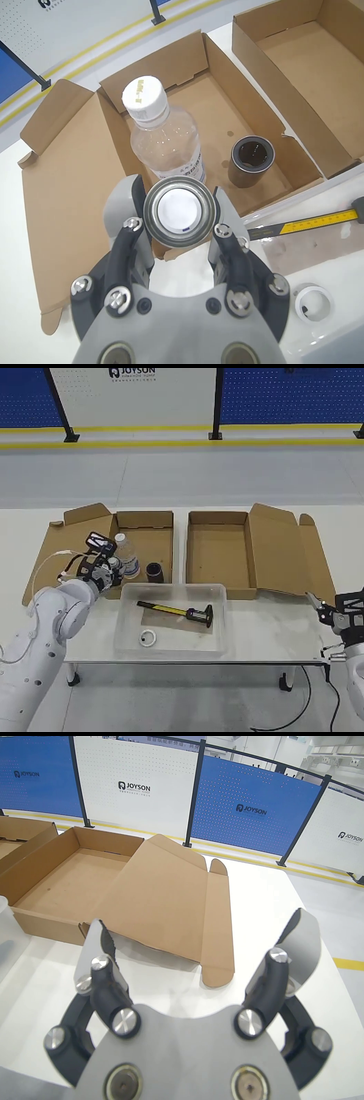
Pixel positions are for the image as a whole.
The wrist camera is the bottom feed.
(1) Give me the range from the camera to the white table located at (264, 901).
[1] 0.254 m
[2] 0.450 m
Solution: 2
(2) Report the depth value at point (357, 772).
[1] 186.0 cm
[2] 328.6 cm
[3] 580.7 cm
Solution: 1
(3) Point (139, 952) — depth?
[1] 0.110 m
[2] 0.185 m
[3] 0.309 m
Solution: 3
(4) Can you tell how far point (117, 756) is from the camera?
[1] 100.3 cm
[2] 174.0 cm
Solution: 2
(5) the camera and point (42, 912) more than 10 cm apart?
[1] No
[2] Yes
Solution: 2
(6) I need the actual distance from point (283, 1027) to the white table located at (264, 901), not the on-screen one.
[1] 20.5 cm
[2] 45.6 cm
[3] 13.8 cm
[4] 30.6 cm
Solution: 4
